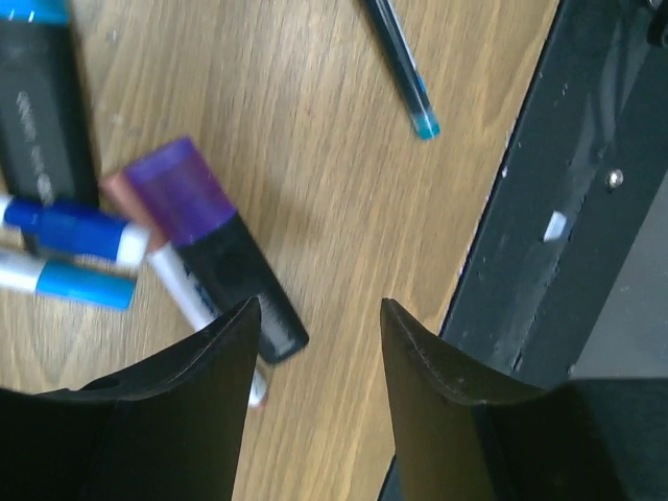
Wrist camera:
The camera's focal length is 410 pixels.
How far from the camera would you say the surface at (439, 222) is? 20.6 centimetres
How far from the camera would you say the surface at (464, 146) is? 19.6 centimetres
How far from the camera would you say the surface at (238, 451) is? 11.6 centimetres
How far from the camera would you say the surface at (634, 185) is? 24.5 centimetres
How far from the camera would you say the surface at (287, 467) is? 22.9 centimetres
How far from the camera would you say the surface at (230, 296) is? 16.4 centimetres
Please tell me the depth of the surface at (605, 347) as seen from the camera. 29.7 centimetres
